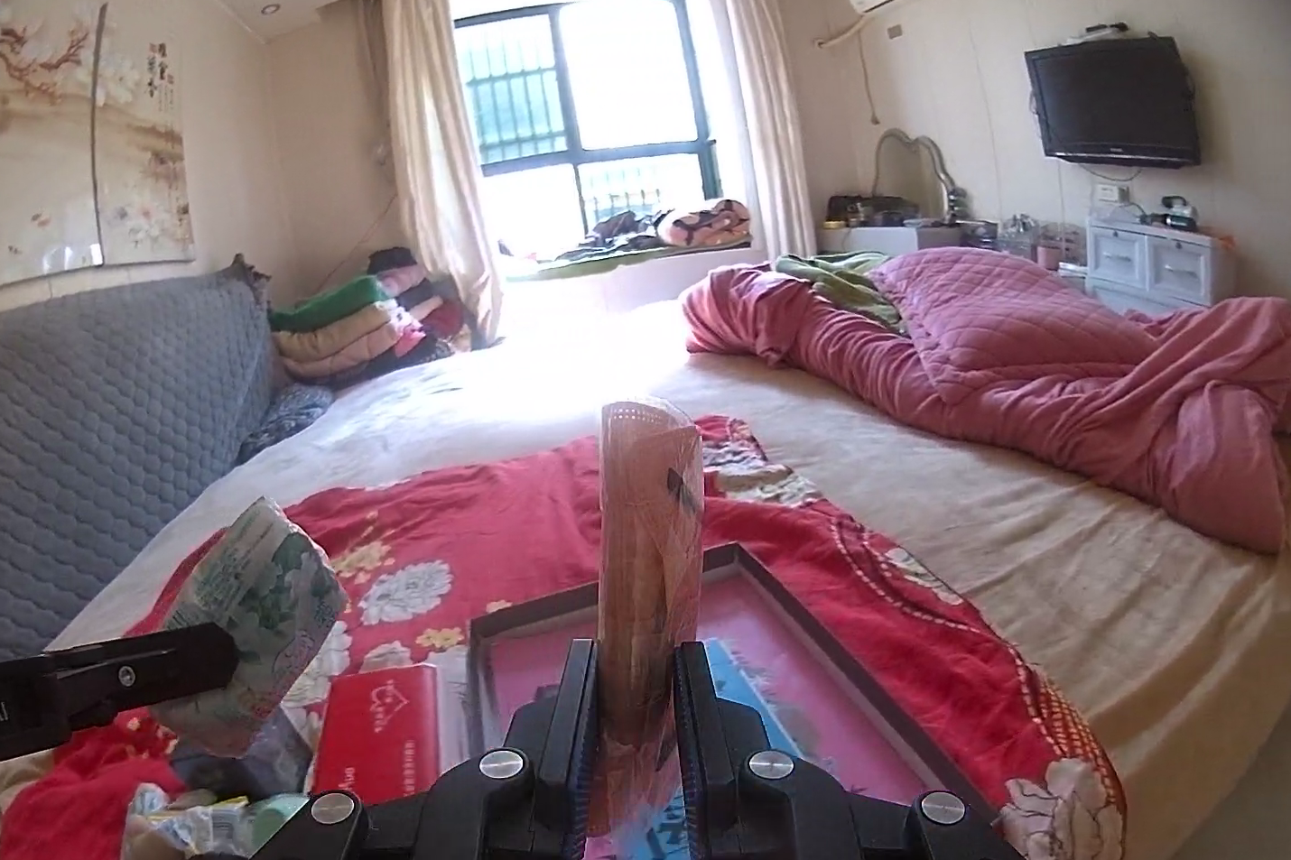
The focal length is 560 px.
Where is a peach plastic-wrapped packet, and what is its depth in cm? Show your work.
Pixel: (651, 562)
Edges: (597, 615), (697, 618)
Size in the image = √((697 - 597)² + (618 - 615)²) = 100 px
Actual size ≈ 2.1 cm
Depth = focal length × actual size / size in the image = 560 × 2.1 / 100 = 11.8 cm
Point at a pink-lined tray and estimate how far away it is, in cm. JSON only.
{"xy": [792, 613], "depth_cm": 37.8}
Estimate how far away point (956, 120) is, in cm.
196.6
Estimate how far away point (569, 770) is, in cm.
8.0
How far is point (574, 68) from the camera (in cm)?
284.9
